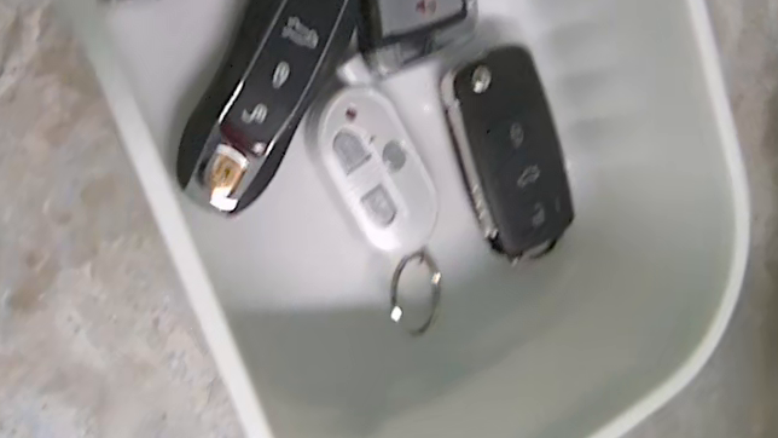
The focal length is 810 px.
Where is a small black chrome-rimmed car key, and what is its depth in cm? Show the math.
Position in the image: (294, 38)
Edge pixels: (229, 50), (315, 94)
Size in the image = sqrt((315 - 229)^2 + (94 - 50)^2) = 97 px
Actual size: about 2.7 cm
Depth = focal length * actual size / size in the image = 810 * 2.7 / 97 = 22.5 cm
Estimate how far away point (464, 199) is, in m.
0.28
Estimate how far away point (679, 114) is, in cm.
24.7
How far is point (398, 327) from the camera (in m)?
0.27
